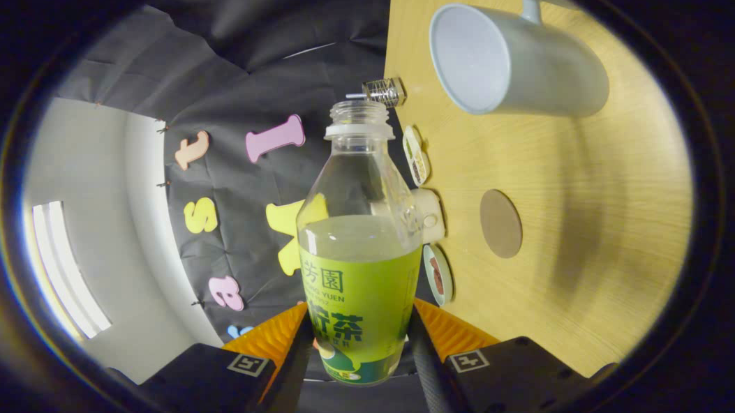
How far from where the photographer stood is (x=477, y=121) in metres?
0.297

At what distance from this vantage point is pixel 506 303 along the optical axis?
0.990 feet

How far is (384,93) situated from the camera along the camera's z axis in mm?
525

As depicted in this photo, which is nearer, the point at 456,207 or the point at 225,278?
the point at 456,207

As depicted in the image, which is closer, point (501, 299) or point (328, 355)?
point (328, 355)

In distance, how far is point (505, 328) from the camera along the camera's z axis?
0.290m

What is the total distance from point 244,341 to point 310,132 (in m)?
0.870

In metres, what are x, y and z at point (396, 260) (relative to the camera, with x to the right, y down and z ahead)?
(0.013, 0.027, 0.094)

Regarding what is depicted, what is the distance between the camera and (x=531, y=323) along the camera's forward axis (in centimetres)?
21.6

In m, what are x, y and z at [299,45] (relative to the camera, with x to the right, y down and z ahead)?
(-0.294, -0.815, 0.697)

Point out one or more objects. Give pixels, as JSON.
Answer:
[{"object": "bench", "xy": [580, 281]}]

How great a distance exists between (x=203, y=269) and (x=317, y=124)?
3.498ft

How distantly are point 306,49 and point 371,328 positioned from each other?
1.127 metres

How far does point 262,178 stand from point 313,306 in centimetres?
89.5

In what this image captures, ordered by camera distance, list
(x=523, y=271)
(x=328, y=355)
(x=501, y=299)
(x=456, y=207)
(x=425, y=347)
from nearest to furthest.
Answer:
(x=425, y=347), (x=328, y=355), (x=523, y=271), (x=501, y=299), (x=456, y=207)

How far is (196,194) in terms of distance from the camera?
90.6 centimetres

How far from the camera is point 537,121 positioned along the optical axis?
0.546ft

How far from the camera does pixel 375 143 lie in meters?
0.102
